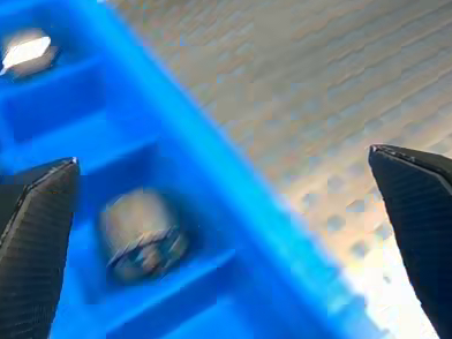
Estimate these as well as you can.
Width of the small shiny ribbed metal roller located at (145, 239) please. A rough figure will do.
Approx. 0.03 m.
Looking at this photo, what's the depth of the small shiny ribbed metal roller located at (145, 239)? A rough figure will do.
Approx. 0.16 m.
